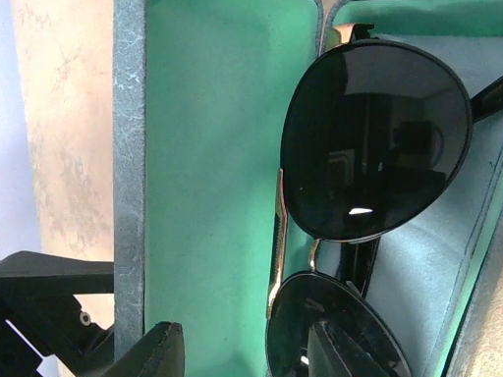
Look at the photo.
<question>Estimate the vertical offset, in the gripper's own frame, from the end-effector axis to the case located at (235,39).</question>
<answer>2.6 inches up in the wrist view.</answer>
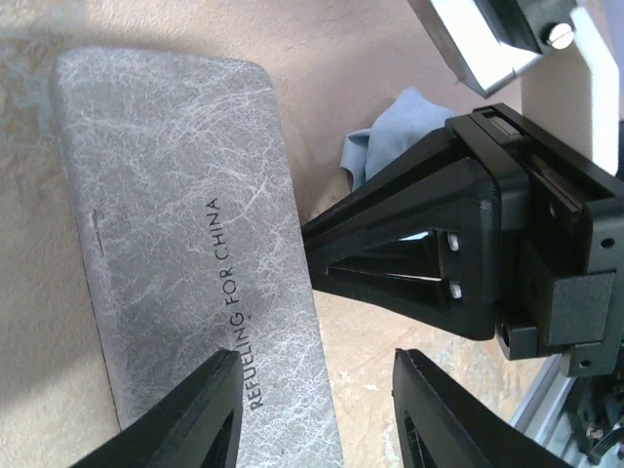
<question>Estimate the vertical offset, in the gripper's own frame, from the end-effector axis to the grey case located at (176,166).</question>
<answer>1.7 inches up in the wrist view.</answer>
